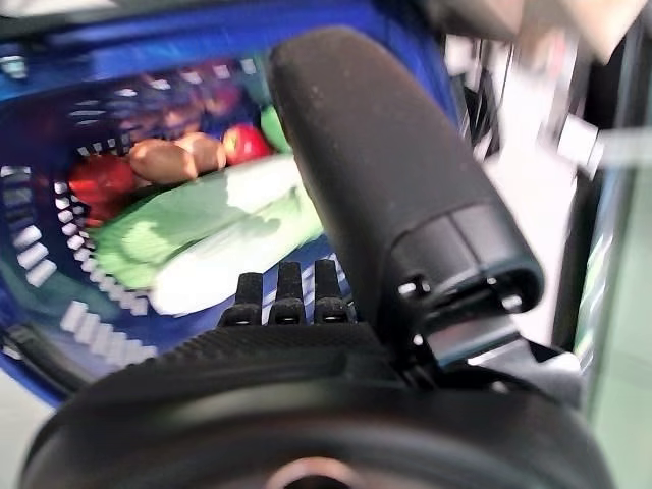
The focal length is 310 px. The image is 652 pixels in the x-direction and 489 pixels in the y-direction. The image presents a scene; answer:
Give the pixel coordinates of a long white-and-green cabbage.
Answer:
[213, 245]

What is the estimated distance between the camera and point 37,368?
18.4cm

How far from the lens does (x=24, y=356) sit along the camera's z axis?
0.182 meters
